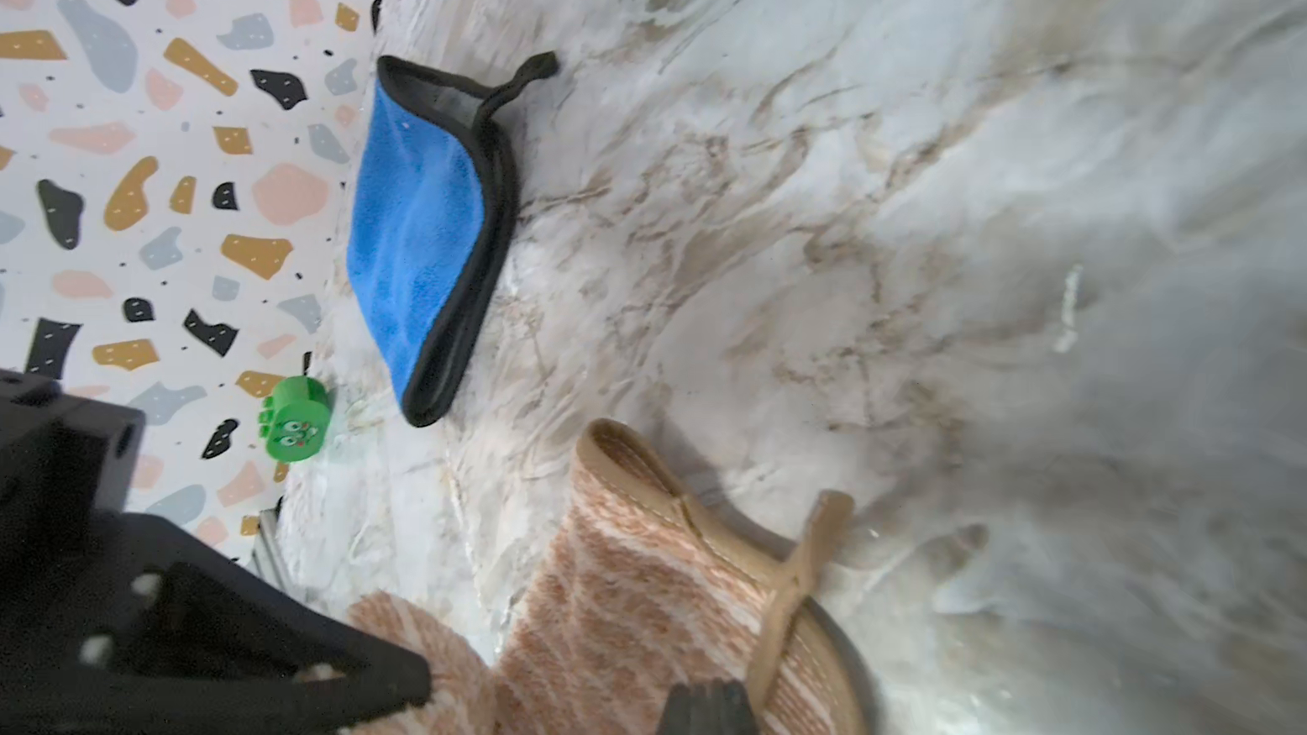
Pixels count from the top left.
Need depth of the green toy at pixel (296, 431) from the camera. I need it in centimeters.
Roughly 46.3cm

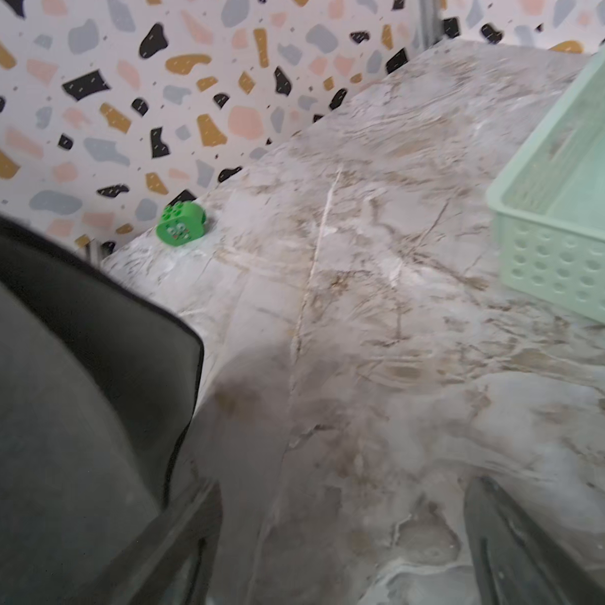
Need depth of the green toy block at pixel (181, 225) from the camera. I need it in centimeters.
Roughly 45.3cm

